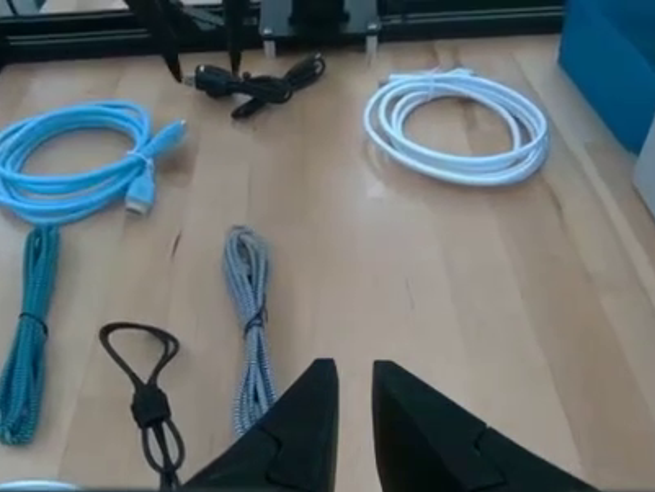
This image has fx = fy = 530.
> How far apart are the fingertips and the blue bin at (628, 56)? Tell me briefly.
About 17.5 in straight-line.
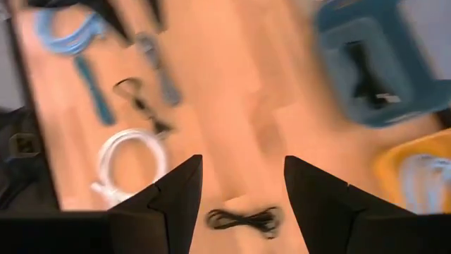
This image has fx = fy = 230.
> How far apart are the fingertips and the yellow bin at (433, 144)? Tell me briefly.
About 16.2 in straight-line.
